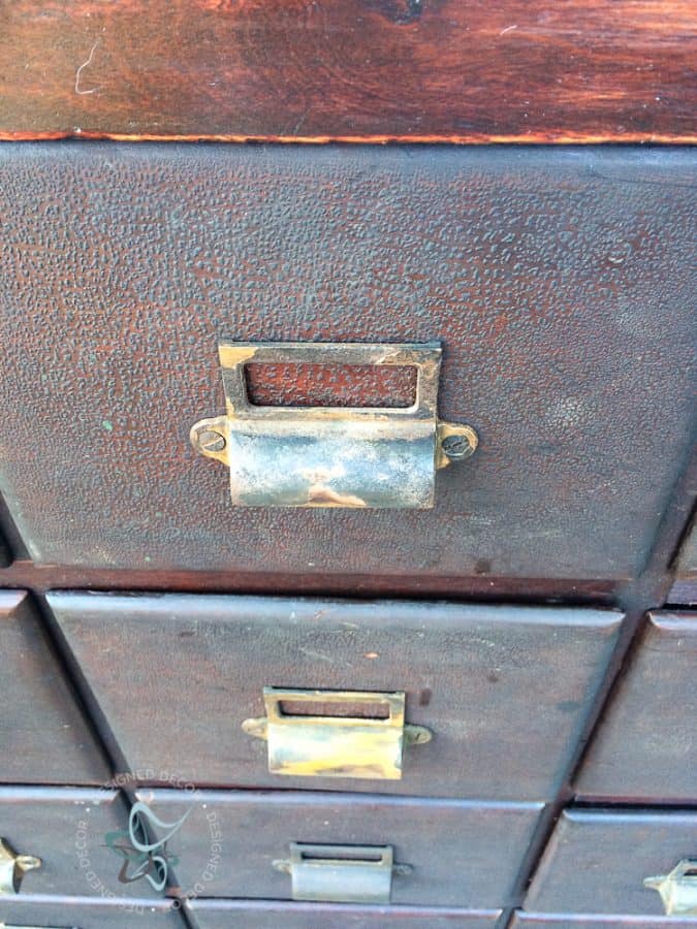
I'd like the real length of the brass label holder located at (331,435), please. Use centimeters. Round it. About 7 centimeters, I think.
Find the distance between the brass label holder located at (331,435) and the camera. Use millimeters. Looks like 225 millimeters.
